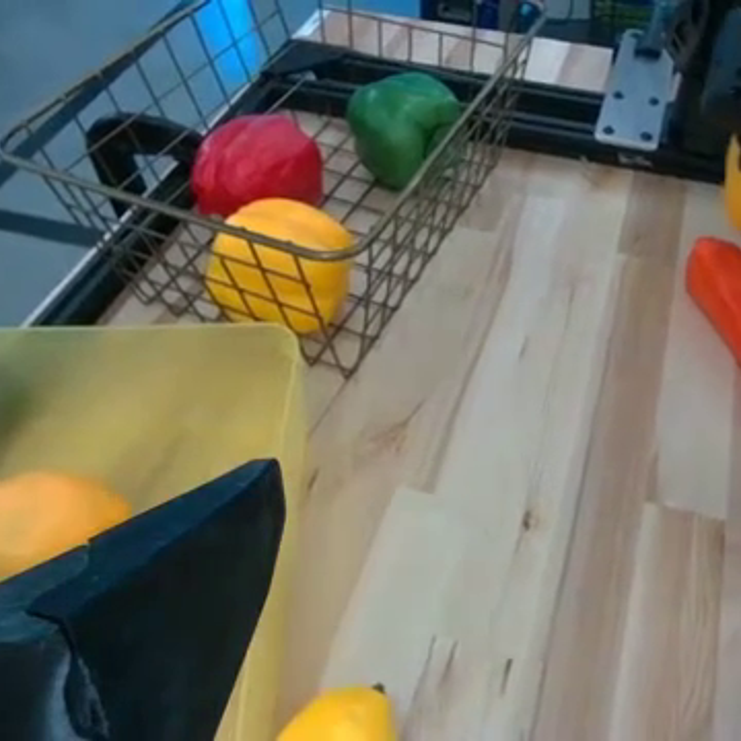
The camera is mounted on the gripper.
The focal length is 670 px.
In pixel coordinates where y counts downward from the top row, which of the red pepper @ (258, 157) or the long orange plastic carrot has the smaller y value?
the red pepper

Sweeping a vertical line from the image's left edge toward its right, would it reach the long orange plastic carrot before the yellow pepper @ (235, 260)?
no

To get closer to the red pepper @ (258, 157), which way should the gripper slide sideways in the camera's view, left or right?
left

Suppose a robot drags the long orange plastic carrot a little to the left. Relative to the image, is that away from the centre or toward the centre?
toward the centre

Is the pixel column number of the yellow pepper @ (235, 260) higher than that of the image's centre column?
no

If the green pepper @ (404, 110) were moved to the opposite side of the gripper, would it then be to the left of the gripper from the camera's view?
no

